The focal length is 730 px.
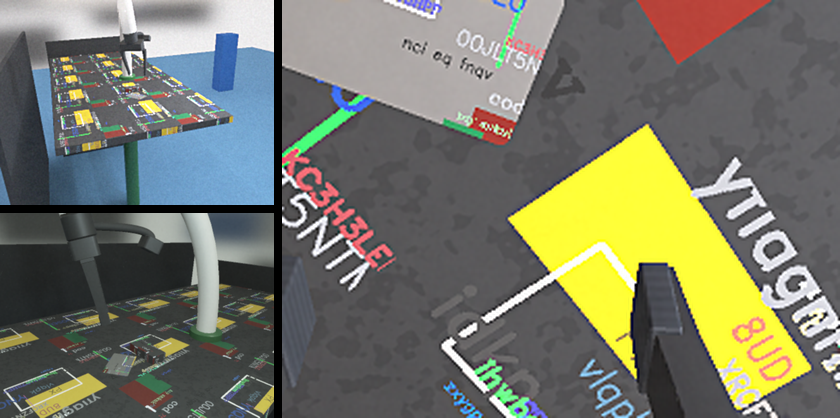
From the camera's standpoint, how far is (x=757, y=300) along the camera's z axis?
28.6cm

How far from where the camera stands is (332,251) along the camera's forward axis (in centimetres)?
26.1

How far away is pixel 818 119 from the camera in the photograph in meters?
0.259

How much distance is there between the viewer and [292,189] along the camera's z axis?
0.250 meters

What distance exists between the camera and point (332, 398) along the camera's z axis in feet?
0.938
